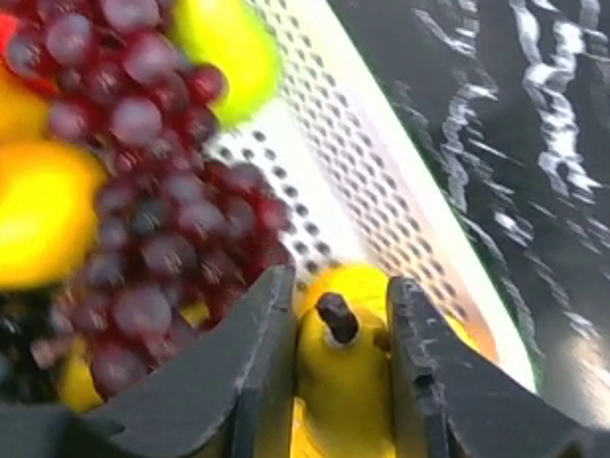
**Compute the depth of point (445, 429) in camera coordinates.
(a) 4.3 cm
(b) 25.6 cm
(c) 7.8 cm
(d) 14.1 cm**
c

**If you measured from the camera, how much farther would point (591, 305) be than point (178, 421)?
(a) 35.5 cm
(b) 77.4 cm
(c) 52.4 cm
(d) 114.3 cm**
a

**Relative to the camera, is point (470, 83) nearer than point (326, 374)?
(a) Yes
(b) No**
b

